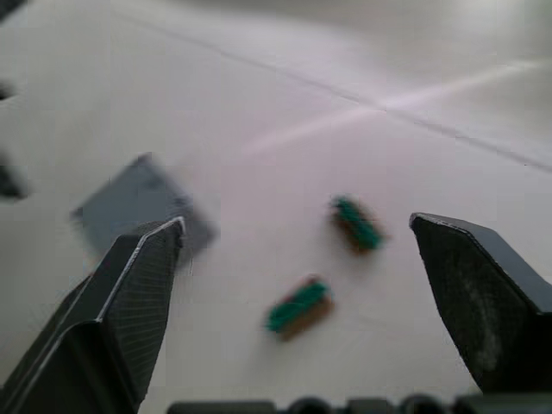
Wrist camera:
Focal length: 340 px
Prompt: What's the distance between the surface at (241, 52) and the surface at (508, 246)? Roughly is fine. Don't use digits.
Response: thirty-eight centimetres

Prompt: Figure out whether the surface at (373, 218) or the surface at (508, 246) is nearer the camera.
Response: the surface at (508, 246)

Prompt: Tell me the distance from the camera to the surface at (531, 172). Roughly is fine. Don't use digits.
Response: twenty-three centimetres

Prompt: Need the closer of the surface at (488, 307) and the surface at (497, 154) to the camera.
Response: the surface at (488, 307)

Prompt: Which one is closer up, the surface at (311, 230) or the surface at (241, 52)?
Response: the surface at (311, 230)

